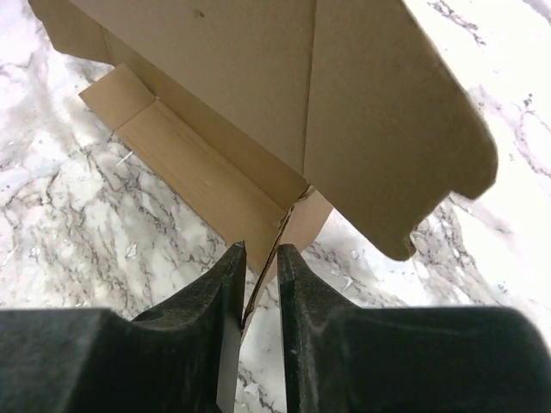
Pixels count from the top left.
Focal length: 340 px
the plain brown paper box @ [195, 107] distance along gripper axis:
12.8 centimeters
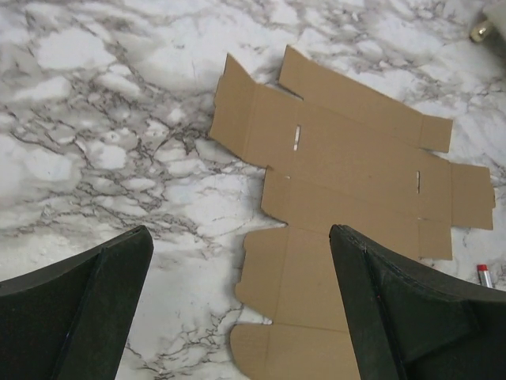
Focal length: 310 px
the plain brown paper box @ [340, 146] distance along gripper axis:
18.3 centimeters
